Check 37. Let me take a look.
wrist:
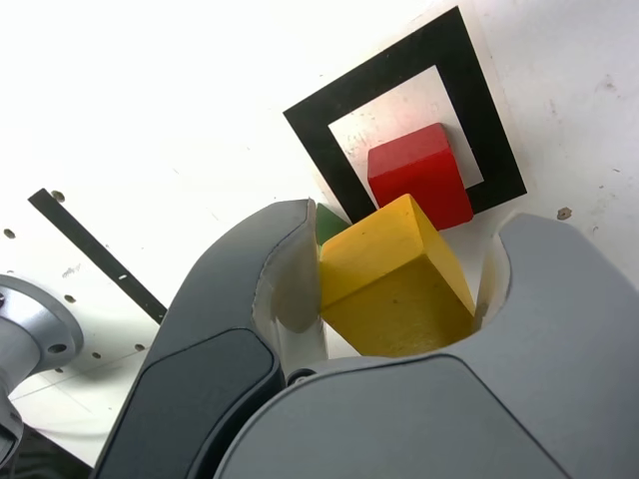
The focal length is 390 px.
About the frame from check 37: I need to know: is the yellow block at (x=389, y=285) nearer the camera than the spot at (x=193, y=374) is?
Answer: no
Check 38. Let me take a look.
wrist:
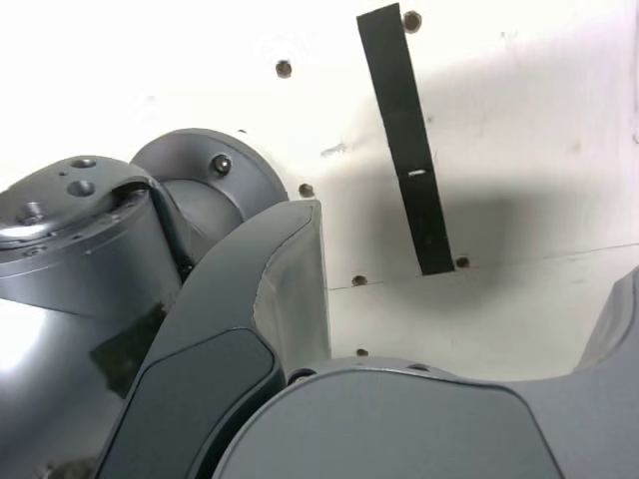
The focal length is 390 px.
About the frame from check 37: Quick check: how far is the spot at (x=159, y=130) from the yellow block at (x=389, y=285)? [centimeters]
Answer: That's roughly 17.9 centimetres.
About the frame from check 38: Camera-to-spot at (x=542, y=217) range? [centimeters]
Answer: About 21.2 centimetres from the camera.
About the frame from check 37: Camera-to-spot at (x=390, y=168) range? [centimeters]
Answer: About 18.4 centimetres.
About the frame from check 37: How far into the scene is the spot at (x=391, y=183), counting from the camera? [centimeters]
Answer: I'd say 18.4 centimetres.
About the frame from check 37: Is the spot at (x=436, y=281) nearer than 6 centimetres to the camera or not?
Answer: no
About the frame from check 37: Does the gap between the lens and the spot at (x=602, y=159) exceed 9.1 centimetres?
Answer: yes
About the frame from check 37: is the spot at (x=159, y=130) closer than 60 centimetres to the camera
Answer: yes
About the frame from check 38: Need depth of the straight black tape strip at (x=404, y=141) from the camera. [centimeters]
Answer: Roughly 20.3 centimetres from the viewpoint.
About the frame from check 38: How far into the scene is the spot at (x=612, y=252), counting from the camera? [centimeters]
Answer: Close to 21.6 centimetres.
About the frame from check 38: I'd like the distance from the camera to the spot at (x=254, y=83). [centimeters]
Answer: 20.1 centimetres or so.
